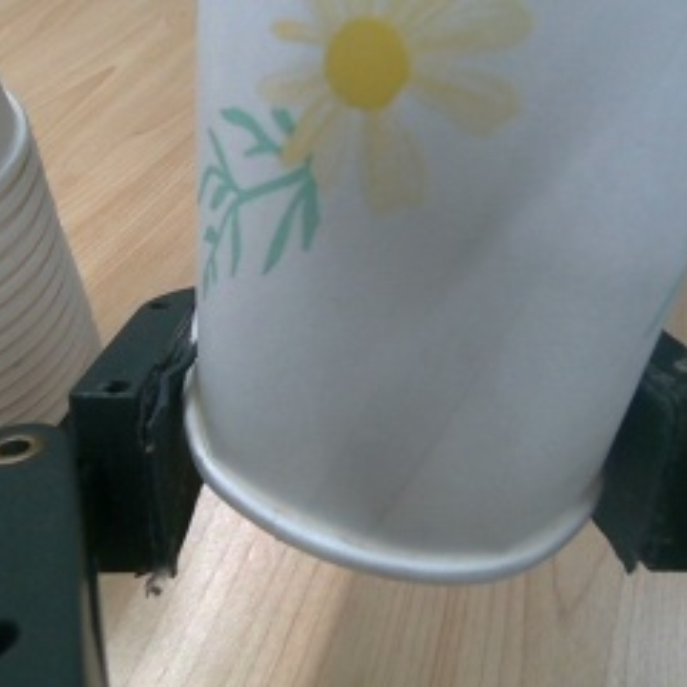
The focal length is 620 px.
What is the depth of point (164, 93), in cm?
33.7
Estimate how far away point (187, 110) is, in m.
0.327
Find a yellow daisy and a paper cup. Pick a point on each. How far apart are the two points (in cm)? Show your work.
Yellow daisy: pixel (396, 44), depth: about 4.9 cm
Paper cup: pixel (470, 150), depth: about 5.2 cm
Gap in the image plane: about 1.0 cm
Depth gap = 5.2 - 4.9 = 0.3 cm
Total distance = sqrt(gap in the image plane^2 + depth gap^2) = sqrt(1.0^2 + 0.3^2) = 1.0 cm
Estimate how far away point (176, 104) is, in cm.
33.0
